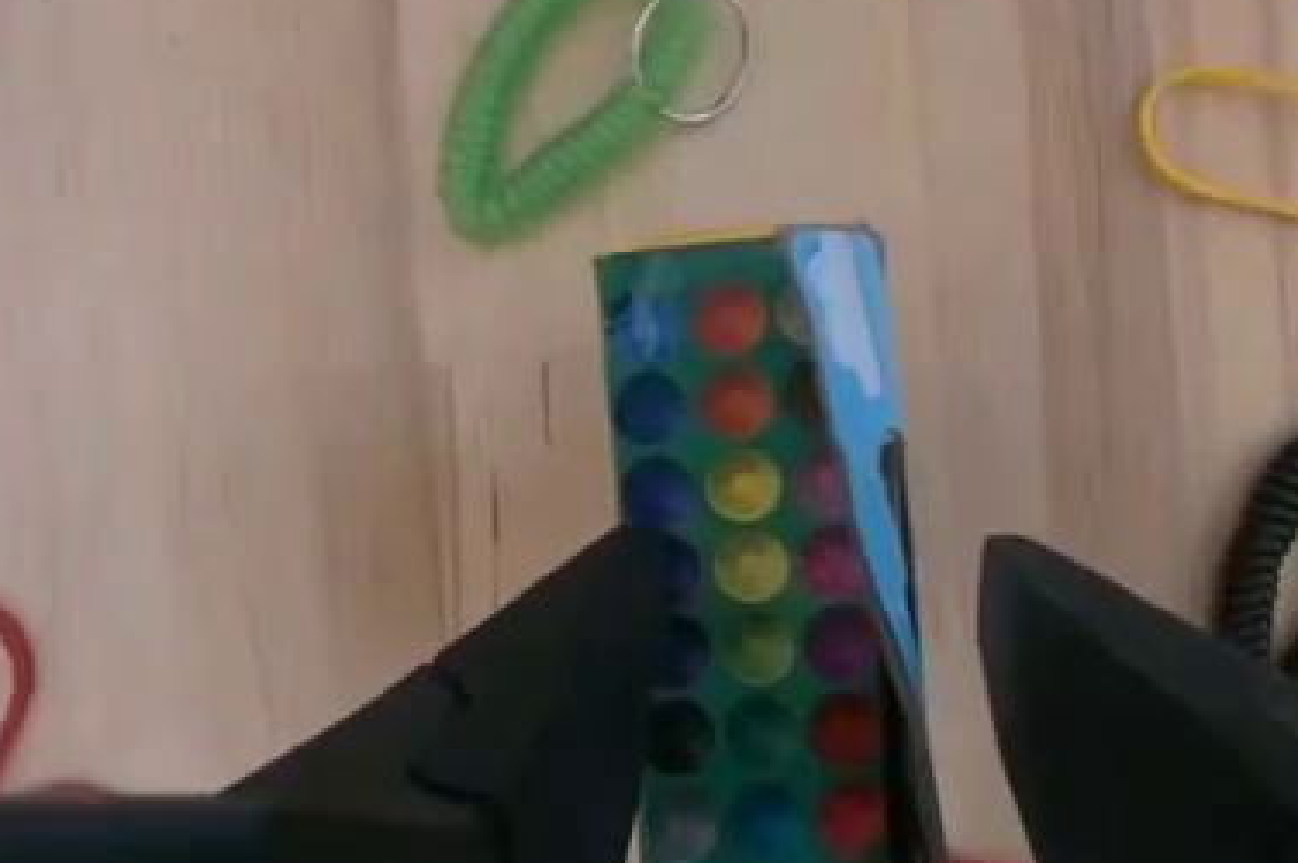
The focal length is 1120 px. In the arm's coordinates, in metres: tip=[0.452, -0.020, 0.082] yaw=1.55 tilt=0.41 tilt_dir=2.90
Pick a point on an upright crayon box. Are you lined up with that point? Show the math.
Upright crayon box: pixel (674, 502)
Where the gripper would land: (844, 576)
Offset right in the image ~ -0.017 m
Offset up in the image ~ 0.008 m
Image right, in the arm's axes = (cos(yaw), sin(yaw)) = (cos(1.55), sin(1.55)) = (0.021, 1.000)
Image up, in the arm's axes = (-sin(yaw), cos(yaw)) = (-1.000, 0.021)
Move = offset right * image right + offset up * image up = -0.017 * (0.021, 1.000) + 0.008 * (-1.000, 0.021) = (-0.008, -0.017) m
Goal = tip + move = (0.452, -0.020) + (-0.008, -0.017) = (0.444, -0.037) m
Distance to move = sqrt((-0.008)**2 + (-0.017)**2) = 0.019 m
Lined up (within 0.02 m)? 0.019 < 0.02, so yes
